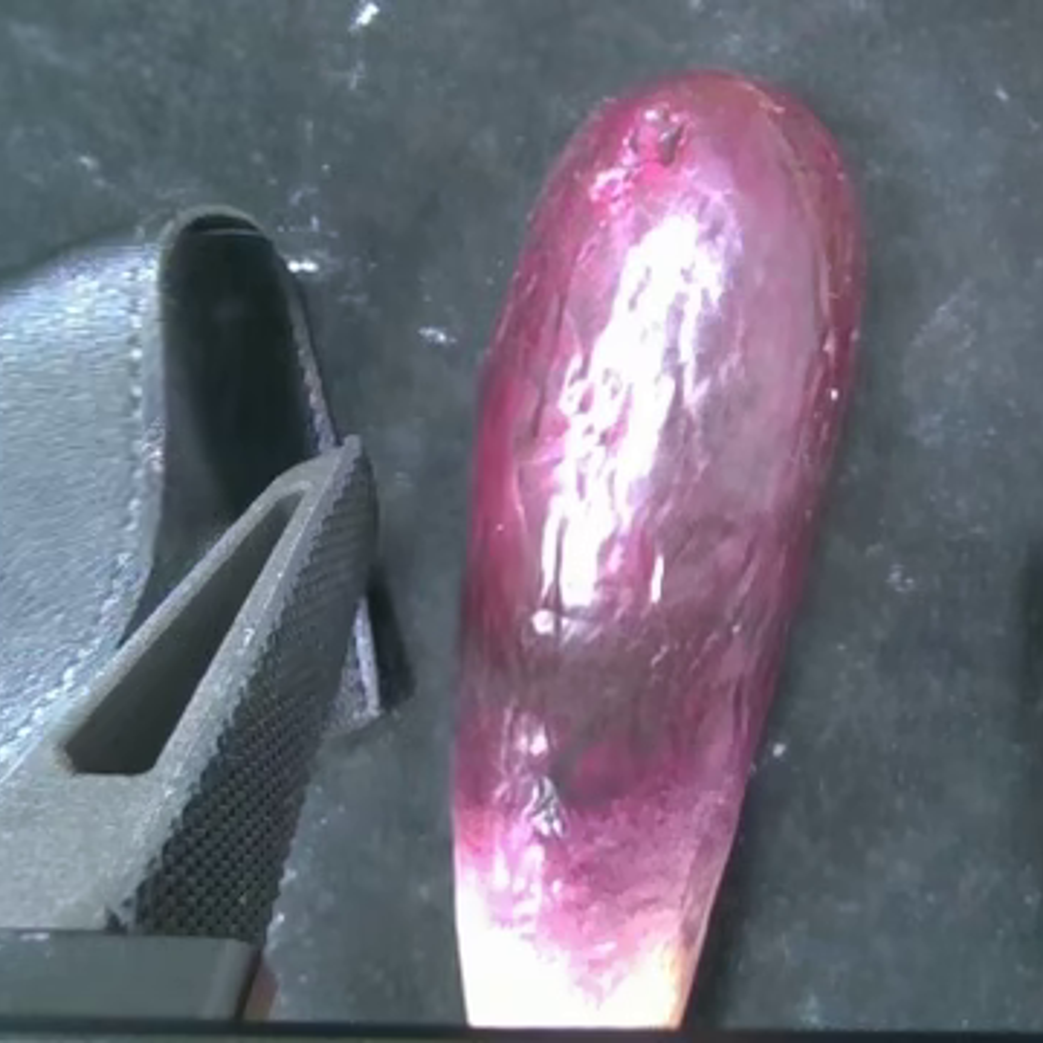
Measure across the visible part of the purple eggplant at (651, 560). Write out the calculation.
Actual span ~ 4.1 cm
Endpoints: (470, 521), (799, 592)
Span in pixels = sqrt((799 - 470)**2 + (592 - 521)**2) = 337 px
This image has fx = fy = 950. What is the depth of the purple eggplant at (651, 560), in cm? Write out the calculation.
Depth = focal length * actual span / span in pixels = 950 * 4.1 / 337 = 11.6 cm
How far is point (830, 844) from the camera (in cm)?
14.7
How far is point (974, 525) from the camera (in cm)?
14.3
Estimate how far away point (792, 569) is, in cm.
11.6
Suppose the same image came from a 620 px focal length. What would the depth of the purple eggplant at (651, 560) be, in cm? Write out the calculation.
Depth = focal length * actual span / span in pixels = 620 * 4.1 / 337 = 7.5 cm
